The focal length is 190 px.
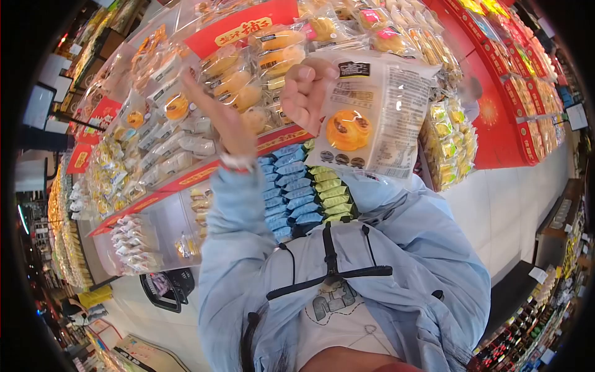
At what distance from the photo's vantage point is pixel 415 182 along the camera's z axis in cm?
30.9

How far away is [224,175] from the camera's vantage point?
10.70 inches

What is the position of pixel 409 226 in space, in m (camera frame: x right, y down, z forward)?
(0.133, 0.043, 0.225)

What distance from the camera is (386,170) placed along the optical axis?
0.166 meters

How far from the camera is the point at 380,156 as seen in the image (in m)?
0.154

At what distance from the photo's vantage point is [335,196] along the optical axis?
1.822ft

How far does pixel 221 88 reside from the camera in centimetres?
39.3

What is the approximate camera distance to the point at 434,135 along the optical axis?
1.566 ft

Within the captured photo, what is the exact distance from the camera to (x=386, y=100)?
0.123 m

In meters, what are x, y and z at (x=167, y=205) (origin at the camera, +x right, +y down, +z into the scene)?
(-0.665, 0.052, 0.716)

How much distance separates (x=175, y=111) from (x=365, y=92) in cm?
43.3

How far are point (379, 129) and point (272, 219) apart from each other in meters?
0.488

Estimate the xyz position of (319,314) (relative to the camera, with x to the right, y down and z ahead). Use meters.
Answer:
(0.012, 0.137, 0.185)

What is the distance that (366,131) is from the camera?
0.141 metres
